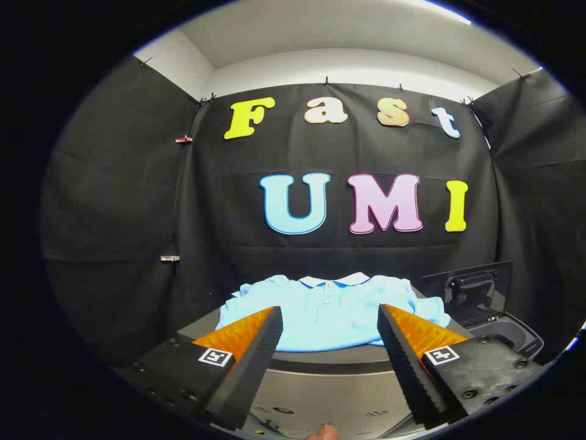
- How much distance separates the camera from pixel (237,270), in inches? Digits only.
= 38.7
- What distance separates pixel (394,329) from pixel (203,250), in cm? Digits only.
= 107.1
